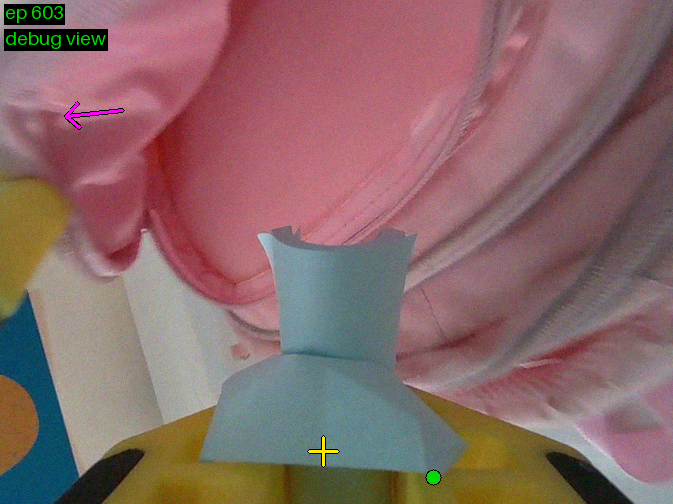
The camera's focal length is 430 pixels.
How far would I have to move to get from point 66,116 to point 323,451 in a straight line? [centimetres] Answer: 14.5 centimetres
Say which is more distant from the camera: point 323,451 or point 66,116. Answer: point 66,116
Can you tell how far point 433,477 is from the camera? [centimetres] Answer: 5.7 centimetres
